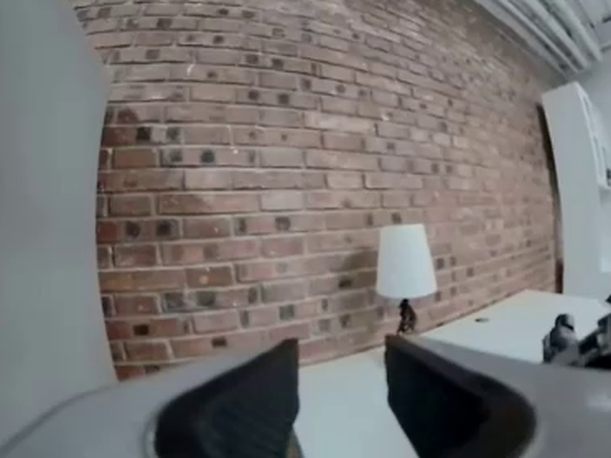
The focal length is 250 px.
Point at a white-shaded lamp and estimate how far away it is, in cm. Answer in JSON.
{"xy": [407, 267], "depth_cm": 56.8}
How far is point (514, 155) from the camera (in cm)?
109.3
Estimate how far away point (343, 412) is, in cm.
43.1
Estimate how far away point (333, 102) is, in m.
0.711
